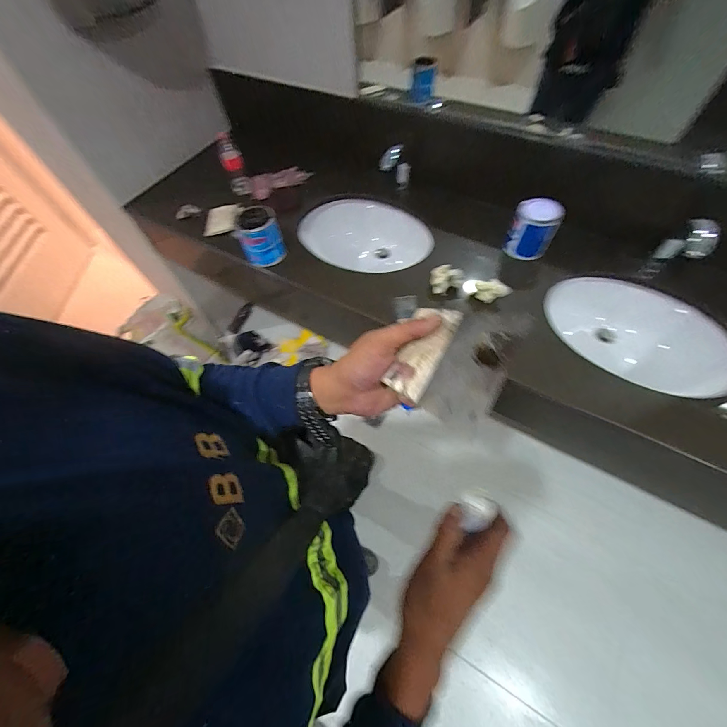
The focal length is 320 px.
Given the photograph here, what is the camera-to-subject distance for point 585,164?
0.90 metres

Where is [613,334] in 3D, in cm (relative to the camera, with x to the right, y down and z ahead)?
(77.2, -9.0, 99.1)

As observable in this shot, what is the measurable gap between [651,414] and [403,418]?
974mm

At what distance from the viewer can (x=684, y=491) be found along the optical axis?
126.5 centimetres

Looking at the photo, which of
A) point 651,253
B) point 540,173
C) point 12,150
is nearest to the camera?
point 651,253

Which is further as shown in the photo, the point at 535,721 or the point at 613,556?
the point at 613,556

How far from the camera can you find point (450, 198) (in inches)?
44.17

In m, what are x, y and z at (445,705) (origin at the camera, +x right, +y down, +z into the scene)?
(0.284, 1.192, 1.116)

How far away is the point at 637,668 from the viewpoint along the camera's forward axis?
1085 mm

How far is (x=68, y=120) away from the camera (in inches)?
42.08

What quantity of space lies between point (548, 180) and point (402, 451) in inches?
46.64

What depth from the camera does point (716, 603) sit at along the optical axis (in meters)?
1.17

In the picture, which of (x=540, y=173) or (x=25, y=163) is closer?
(x=540, y=173)

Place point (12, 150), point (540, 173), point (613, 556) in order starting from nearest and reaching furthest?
1. point (540, 173)
2. point (613, 556)
3. point (12, 150)

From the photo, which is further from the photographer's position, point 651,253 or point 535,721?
point 535,721

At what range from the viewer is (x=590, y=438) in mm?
1376

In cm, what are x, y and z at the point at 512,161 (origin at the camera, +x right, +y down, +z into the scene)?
(46.2, -62.3, 99.1)

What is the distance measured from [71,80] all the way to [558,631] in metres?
2.46

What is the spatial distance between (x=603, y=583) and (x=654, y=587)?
178 millimetres

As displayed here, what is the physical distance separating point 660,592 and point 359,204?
1.85 m

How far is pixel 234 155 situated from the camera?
3.341ft

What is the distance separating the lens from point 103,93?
98.7cm

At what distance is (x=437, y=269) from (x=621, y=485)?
1302 mm
